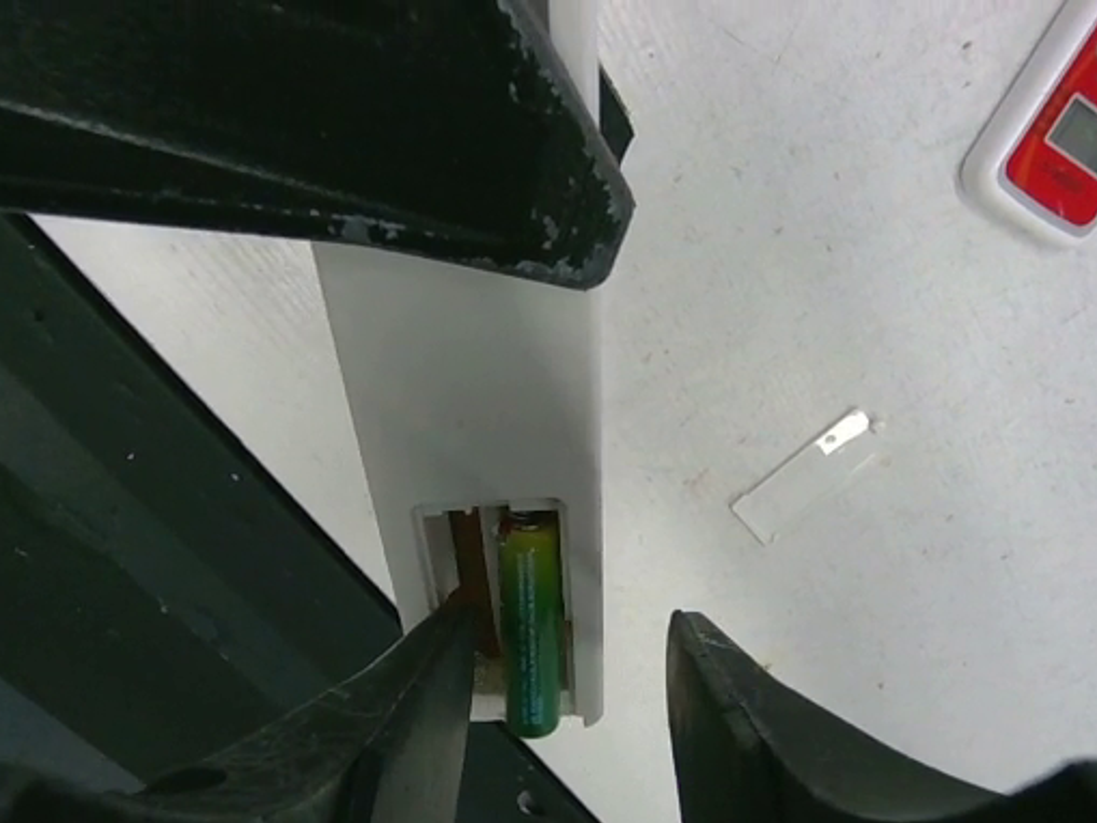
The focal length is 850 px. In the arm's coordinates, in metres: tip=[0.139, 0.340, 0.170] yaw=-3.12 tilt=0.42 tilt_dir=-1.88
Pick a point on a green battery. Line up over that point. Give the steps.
Green battery: pixel (531, 543)
Where the gripper would land: (565, 621)
Gap right in the image: about -0.007 m
Gap up in the image: about 0.018 m
Image right, in the arm's axes = (cos(yaw), sin(yaw)) = (cos(-3.12), sin(-3.12)) = (-1.000, -0.022)
Image up, in the arm's axes = (-sin(yaw), cos(yaw)) = (0.022, -1.000)
Move = gap right * image right + gap up * image up = -0.007 * (-1.000, -0.022) + 0.018 * (0.022, -1.000) = (0.007, -0.018) m
Target = tip + move = (0.139, 0.340) + (0.007, -0.018) = (0.146, 0.322) m
Distance to move = sqrt(0.007^2 + (-0.018)^2) = 0.019 m
Lined up to begin with (within 0.02 m)? 0.019 < 0.02, so yes
